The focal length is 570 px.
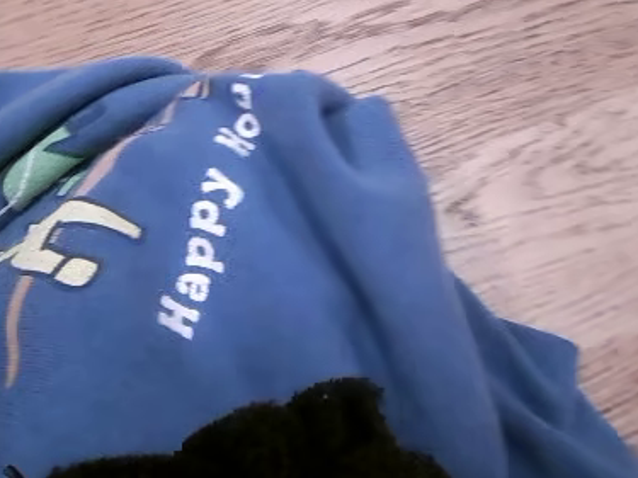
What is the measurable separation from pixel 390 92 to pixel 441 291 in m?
0.102

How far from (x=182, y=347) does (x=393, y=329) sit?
1.86 inches

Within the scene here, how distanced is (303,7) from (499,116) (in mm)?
84

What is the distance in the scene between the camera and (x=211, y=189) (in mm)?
141

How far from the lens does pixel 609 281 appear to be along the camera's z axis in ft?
0.651

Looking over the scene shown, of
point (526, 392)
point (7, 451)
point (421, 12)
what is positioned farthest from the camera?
point (421, 12)

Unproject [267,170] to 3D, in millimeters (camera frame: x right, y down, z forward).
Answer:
(-13, -17, 147)

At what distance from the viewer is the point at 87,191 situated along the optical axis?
0.140 metres

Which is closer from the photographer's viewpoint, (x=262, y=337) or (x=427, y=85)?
(x=262, y=337)

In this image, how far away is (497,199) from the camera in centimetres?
20.5

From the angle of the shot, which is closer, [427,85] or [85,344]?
[85,344]

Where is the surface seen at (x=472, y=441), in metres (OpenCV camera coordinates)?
(0.032, 0.042, 0.130)

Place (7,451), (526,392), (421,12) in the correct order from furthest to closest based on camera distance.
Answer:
1. (421,12)
2. (526,392)
3. (7,451)

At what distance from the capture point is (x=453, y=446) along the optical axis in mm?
129

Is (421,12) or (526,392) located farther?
(421,12)

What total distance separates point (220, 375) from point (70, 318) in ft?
0.121

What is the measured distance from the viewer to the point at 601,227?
203 mm

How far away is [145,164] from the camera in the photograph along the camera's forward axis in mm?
142

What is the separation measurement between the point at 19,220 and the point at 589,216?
6.97 inches

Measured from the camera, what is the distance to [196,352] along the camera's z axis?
5.00 inches

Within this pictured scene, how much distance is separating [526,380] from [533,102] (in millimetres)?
102

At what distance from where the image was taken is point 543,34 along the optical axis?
223 mm

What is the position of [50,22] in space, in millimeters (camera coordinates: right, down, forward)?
(-107, -87, 217)
